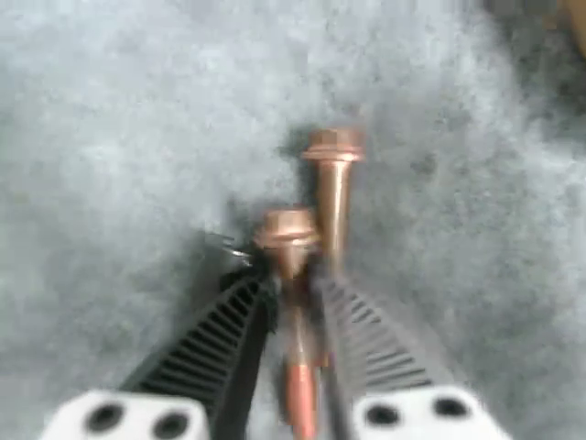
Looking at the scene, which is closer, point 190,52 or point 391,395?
point 391,395

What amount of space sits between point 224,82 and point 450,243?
0.09 metres

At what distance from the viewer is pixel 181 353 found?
0.309 feet

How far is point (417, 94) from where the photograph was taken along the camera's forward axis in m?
0.13

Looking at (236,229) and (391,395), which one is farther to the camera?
(236,229)

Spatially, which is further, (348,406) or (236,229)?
(236,229)

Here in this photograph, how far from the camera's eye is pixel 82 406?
73 mm

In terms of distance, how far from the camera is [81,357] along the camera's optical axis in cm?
13.4

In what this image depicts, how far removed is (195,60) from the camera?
12.8 cm

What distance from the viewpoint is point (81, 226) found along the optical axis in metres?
0.13

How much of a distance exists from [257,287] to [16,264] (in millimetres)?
80

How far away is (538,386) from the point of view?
13.0cm

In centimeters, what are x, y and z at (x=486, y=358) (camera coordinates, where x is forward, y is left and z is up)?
(13.0, -6.1, -4.3)

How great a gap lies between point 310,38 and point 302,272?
0.07 m

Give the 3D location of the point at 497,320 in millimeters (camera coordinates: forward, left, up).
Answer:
(129, -64, -31)

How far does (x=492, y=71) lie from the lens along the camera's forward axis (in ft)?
0.41

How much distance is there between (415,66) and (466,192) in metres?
0.04

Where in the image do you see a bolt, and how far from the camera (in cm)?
(288, 234), 11.0 cm
